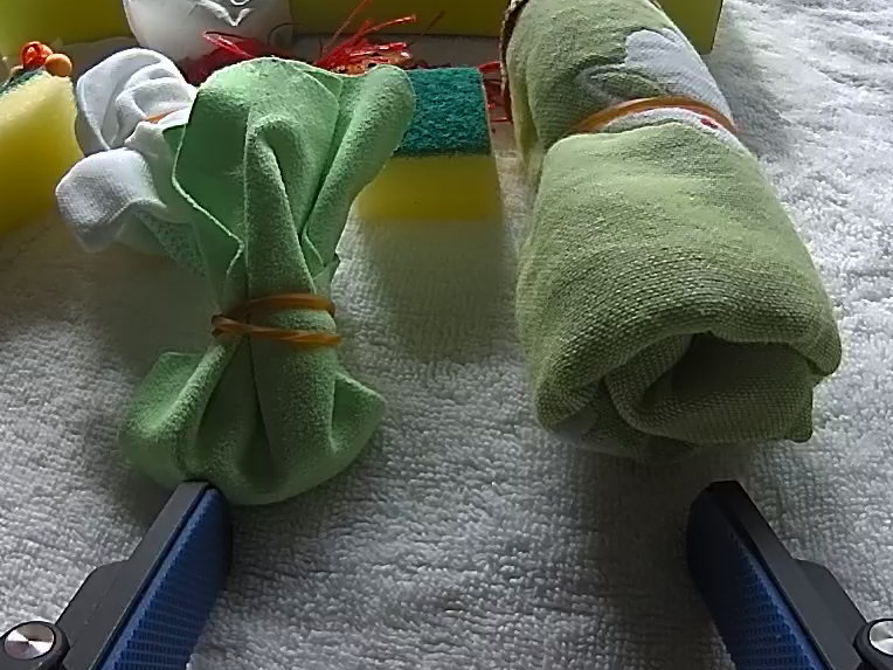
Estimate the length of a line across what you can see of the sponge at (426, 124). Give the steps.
Actual size ≈ 3.4 cm
Edge pixels: (426, 68), (428, 218)
Size in pixels = sqrt((428 - 426)^2 + (218 - 68)^2) = 150 px
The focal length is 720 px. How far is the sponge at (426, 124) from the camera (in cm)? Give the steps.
Distance = focal length * actual size / size in pixels = 720 * 3.4 / 150 = 16.3 cm
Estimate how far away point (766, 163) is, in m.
0.184
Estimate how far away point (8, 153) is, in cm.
15.6
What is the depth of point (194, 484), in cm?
10.9
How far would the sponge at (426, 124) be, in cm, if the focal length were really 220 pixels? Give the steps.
Distance = focal length * actual size / size in pixels = 220 * 3.4 / 150 = 5.0 cm
